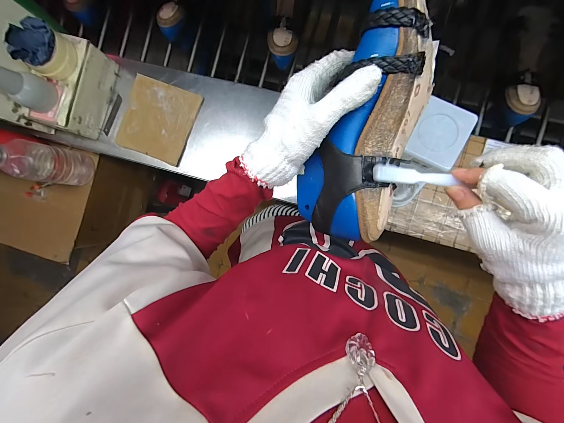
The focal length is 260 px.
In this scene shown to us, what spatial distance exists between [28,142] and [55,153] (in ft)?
0.167

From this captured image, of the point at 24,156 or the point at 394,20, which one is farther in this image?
the point at 24,156

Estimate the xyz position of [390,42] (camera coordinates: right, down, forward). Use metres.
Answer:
(0.086, -0.134, 0.204)

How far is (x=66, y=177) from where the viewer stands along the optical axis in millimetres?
674

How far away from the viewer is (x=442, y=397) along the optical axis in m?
0.170

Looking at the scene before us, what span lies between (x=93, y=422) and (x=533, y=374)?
14.18 inches

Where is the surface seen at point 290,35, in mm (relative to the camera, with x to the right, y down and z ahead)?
(19, -386, 567)

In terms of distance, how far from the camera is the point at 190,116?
60.9 cm

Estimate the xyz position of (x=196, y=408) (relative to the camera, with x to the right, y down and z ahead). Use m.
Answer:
(-0.043, 0.100, 0.130)

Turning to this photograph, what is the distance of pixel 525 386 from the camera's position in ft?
0.848

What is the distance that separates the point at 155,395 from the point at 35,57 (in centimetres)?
68.6

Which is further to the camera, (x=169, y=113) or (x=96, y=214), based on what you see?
(x=96, y=214)

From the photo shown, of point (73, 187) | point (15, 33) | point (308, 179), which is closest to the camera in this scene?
point (308, 179)

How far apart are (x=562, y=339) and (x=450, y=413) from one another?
0.525 ft

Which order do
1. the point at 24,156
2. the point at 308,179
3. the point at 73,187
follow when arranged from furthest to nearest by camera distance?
1. the point at 73,187
2. the point at 24,156
3. the point at 308,179

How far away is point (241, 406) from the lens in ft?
0.448

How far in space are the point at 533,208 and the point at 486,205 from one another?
0.097ft

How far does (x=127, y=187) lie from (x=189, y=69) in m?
0.466

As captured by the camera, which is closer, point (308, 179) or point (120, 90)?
point (308, 179)

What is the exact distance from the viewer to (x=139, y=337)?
0.141 m

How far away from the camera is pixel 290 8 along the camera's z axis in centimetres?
57.5

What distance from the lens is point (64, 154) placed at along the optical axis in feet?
2.183

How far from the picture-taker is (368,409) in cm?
14.7
